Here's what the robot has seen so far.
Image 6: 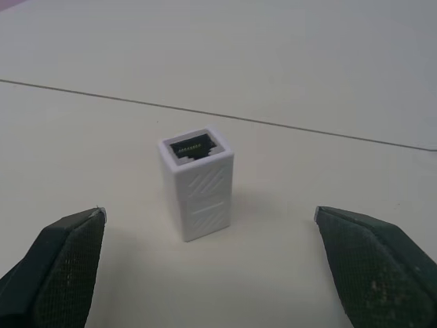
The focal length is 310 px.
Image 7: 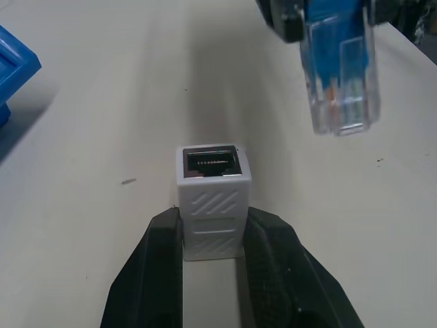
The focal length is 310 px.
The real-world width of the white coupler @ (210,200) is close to 20 millimeters.
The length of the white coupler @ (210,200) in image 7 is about 37 millimeters.
